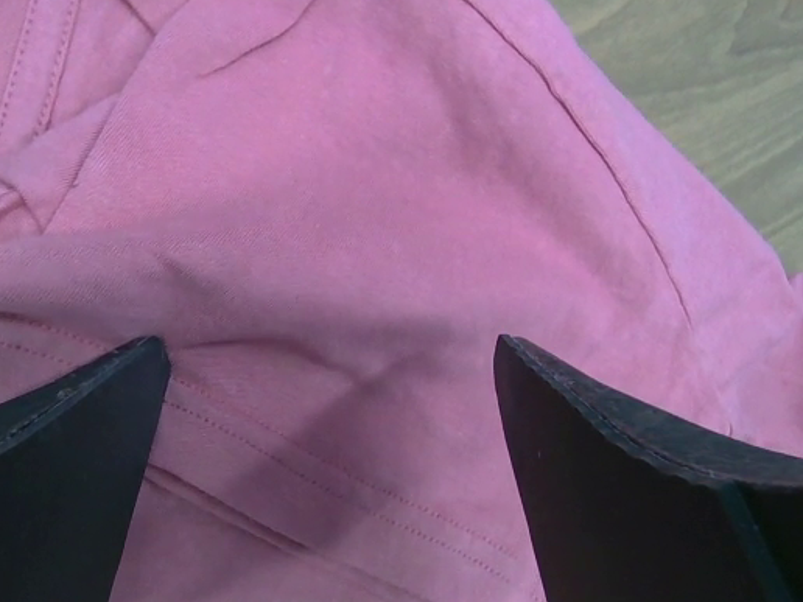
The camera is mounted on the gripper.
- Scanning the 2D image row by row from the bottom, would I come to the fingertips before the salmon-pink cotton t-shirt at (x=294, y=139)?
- Yes
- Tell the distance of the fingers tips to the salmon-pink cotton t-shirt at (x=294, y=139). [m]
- About 0.063 m
